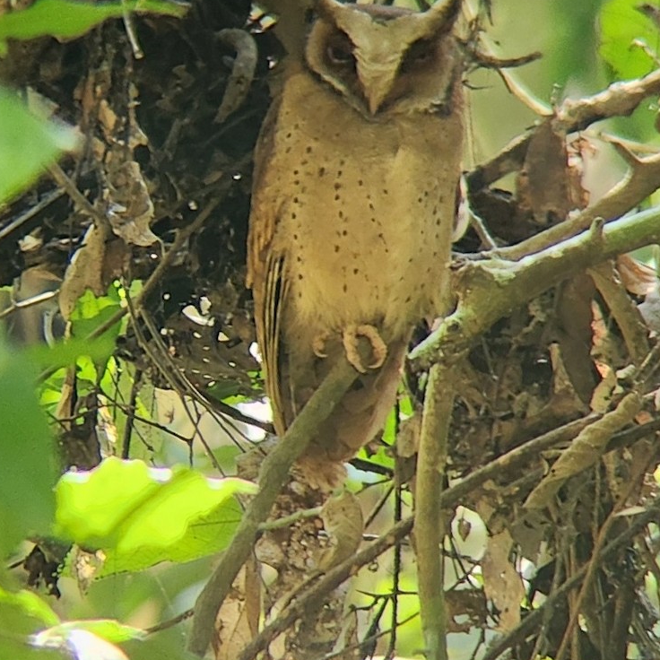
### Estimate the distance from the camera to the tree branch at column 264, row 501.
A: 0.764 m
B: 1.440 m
A

